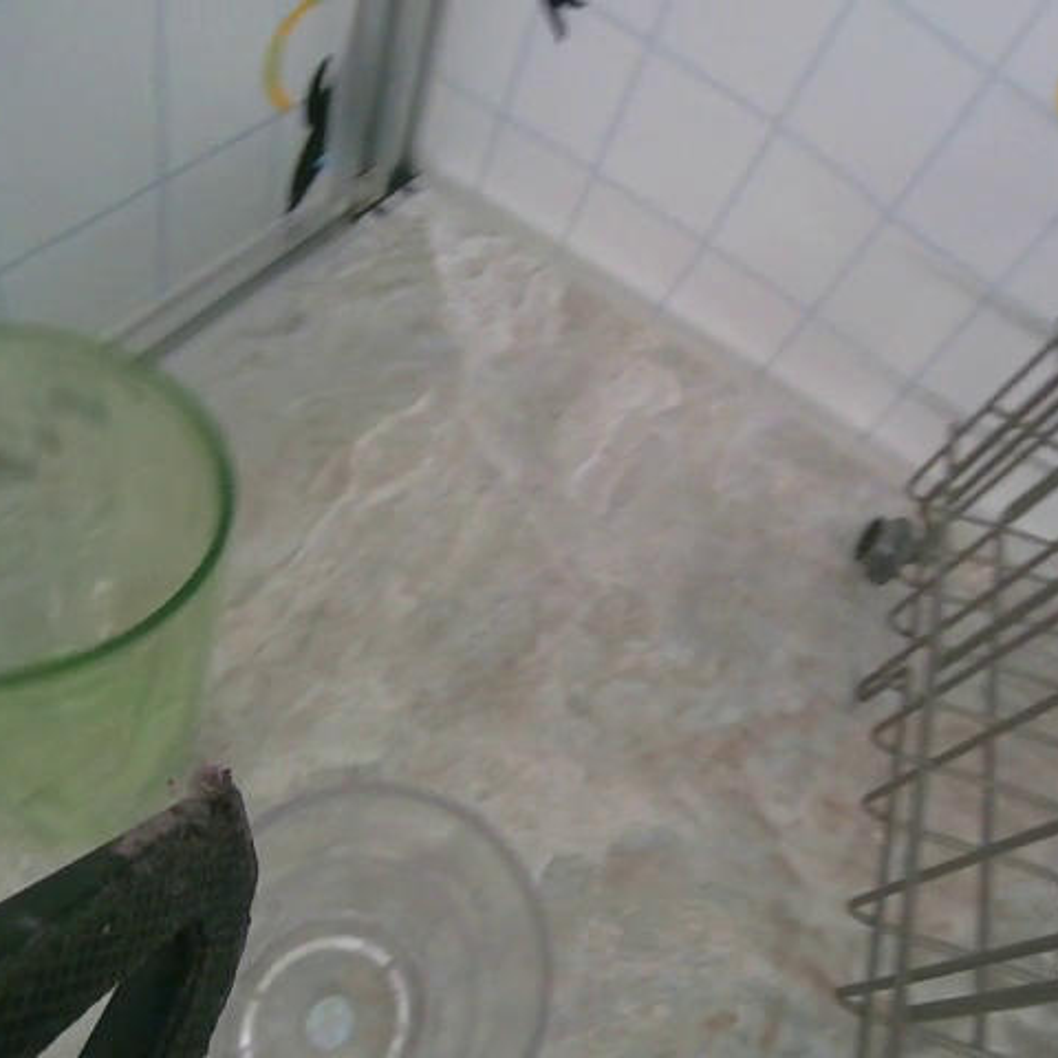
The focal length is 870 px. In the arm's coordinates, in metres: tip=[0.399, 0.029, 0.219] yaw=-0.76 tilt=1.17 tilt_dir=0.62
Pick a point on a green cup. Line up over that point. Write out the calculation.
Green cup: at (93, 472)
Where the gripper would land: (378, 1048)
Offset right in the image ≈ -0.102 m
Offset up in the image ≈ 0.104 m
Image right, in the arm's axes = (cos(yaw), sin(yaw)) = (cos(-0.76), sin(-0.76)) = (0.725, -0.689)
Image up, in the arm's axes = (-sin(yaw), cos(yaw)) = (0.689, 0.725)
Move = offset right × image right + offset up × image up = -0.102 × (0.725, -0.689) + 0.104 × (0.689, 0.725) = (-0.002, 0.146) m
Goal = tip + move = (0.399, 0.029) + (-0.002, 0.146) = (0.397, 0.175) m
Length of the move = √((-0.002)² + 0.146²) = 0.146 m
Lined up to begin with (within 0.02 m)? 0.146 ≥ 0.02, so no
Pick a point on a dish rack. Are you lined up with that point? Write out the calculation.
Dish rack: at (1023, 684)
Where the gripper would land: (378, 1048)
Offset right in the image ≈ 0.292 m
Offset up in the image ≈ 0.174 m
Image right, in the arm's axes = (cos(yaw), sin(yaw)) = (cos(-0.76), sin(-0.76)) = (0.725, -0.689)
Image up, in the arm's axes = (-sin(yaw), cos(yaw)) = (0.689, 0.725)
Move = offset right × image right + offset up × image up = 0.292 × (0.725, -0.689) + 0.174 × (0.689, 0.725) = (0.332, -0.075) m
Goal = tip + move = (0.399, 0.029) + (0.332, -0.075) = (0.731, -0.046) m
Length of the move = √(0.332² + (-0.075)²) = 0.340 m
Lined up (within 0.02 m)? 0.340 ≥ 0.02, so no
